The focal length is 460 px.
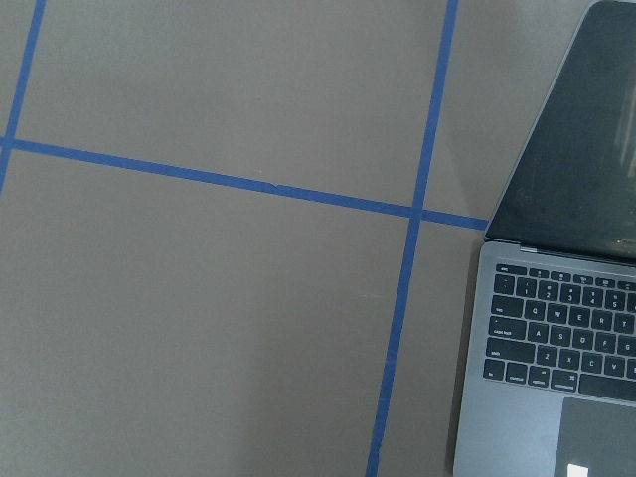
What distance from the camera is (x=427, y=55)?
0.43m

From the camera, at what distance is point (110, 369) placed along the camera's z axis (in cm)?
42.9

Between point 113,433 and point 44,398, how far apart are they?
75mm

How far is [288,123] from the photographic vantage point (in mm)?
437

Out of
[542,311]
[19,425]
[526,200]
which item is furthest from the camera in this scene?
[19,425]

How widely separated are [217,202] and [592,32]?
31.8 centimetres

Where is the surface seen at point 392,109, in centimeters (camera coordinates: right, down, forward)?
(6.9, -12.3, 43.3)

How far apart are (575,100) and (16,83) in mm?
498

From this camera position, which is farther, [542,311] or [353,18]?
[353,18]

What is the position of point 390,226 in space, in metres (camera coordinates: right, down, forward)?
(0.066, -0.013, 0.425)

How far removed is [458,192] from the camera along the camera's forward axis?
0.42 m

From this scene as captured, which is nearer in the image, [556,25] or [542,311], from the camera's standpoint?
[542,311]

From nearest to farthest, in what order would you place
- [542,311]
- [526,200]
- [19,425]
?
1. [526,200]
2. [542,311]
3. [19,425]

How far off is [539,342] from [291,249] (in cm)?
23.2

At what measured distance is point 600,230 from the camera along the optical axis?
38.6 cm

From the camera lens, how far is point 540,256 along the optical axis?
409mm

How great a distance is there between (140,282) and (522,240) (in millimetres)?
351

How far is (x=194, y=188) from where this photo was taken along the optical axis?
17.24 inches

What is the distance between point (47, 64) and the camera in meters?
0.46

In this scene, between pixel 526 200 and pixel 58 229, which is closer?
pixel 526 200

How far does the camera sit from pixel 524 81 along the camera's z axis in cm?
42.8

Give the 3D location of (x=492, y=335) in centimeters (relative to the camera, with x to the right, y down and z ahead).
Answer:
(15.3, 8.3, 40.4)
